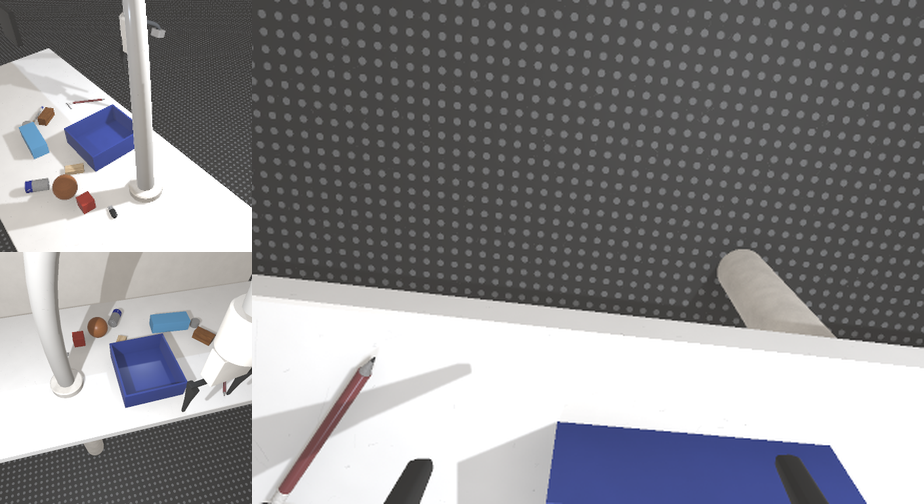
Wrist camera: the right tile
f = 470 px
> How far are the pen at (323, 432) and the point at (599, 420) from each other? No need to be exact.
161 millimeters.
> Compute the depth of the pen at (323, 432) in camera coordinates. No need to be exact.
278 millimeters.
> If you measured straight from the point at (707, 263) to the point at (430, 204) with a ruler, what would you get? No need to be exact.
534 millimeters.
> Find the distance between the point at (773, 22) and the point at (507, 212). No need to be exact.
555 millimeters.
